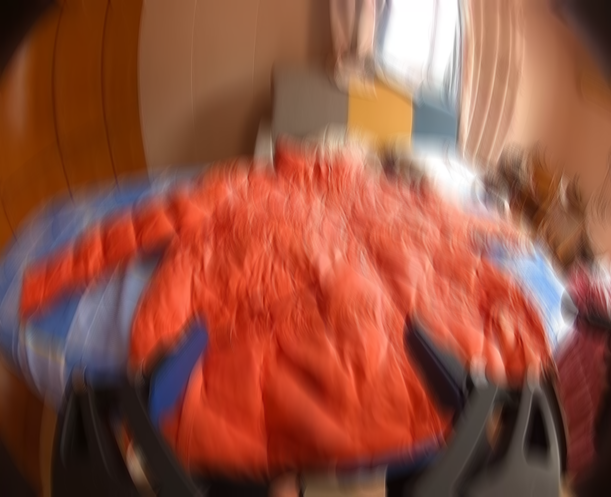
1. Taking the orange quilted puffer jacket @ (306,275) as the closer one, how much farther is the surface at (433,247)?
About 7.3 cm further away.
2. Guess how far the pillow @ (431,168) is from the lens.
The depth is 83.6 cm.
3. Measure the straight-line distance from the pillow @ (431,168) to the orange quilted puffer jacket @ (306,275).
That's roughly 86.4 cm.
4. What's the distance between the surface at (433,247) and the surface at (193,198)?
Somewhere around 41.6 cm.
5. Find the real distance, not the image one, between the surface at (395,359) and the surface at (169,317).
The distance is about 22.1 cm.
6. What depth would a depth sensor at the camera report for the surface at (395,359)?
Maybe 19.1 cm.
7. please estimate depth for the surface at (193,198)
38.2 cm.
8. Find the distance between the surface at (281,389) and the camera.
Roughly 16.7 cm from the viewpoint.
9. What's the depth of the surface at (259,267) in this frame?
It's roughly 26.9 cm from the lens.
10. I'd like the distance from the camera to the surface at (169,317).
That's 20.3 cm.
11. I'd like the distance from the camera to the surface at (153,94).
I'd estimate 105.0 cm.
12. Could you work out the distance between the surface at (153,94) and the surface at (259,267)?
164.5 cm
